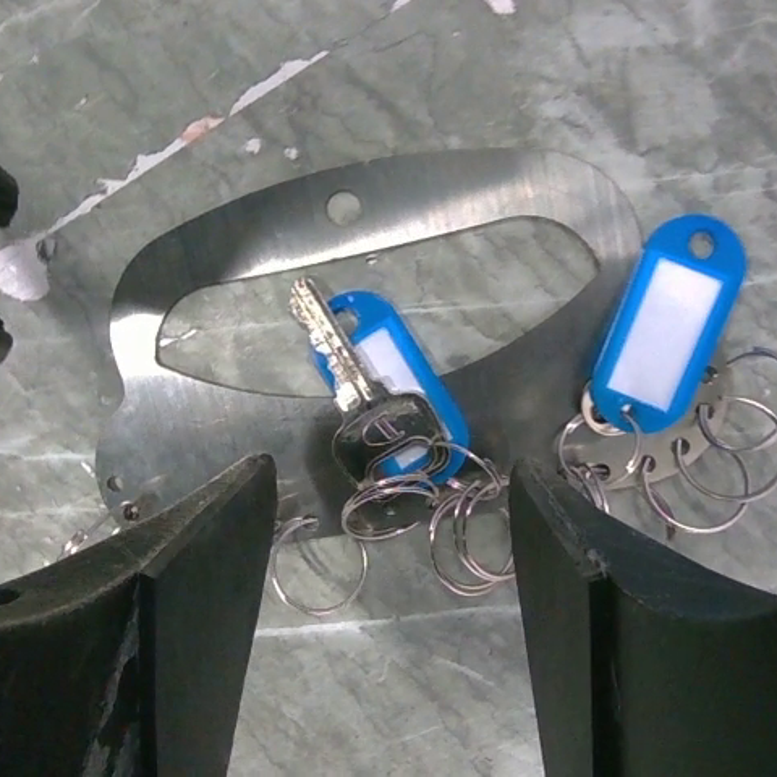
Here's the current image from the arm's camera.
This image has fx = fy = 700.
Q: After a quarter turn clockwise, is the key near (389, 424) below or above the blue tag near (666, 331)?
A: above
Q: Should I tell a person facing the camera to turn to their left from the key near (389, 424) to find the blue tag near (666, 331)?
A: yes
